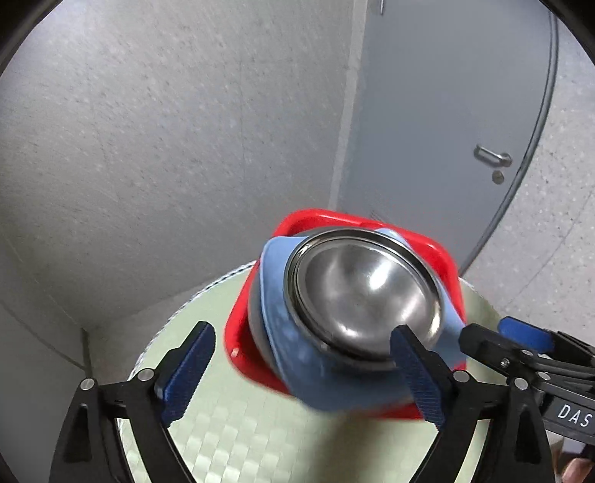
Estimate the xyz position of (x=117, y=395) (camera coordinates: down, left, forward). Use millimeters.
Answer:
(53, 63, 52)

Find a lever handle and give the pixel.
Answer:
(492, 158)

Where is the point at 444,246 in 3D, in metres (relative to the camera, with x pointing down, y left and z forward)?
(0.015, -0.745, 1.044)

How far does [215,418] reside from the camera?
23.7cm

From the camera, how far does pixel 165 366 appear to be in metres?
0.069

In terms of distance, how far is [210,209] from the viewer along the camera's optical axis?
2.742 feet

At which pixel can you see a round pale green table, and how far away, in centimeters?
(243, 433), 22.9 centimeters

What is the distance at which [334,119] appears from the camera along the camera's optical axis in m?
0.771

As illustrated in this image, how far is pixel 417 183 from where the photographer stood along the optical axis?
3.576 ft

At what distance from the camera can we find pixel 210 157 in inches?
28.41

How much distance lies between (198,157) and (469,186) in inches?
42.61

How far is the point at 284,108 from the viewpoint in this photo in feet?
2.300

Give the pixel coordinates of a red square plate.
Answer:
(239, 330)

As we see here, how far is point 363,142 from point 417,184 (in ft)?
1.441

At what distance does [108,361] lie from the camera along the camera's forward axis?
90.2 centimetres

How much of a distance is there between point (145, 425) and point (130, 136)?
0.825m

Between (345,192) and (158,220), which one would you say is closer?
(158,220)

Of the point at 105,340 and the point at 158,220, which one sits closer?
the point at 158,220

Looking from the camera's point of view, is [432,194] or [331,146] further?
[432,194]

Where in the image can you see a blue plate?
[278, 315]

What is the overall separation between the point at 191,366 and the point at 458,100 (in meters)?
1.176
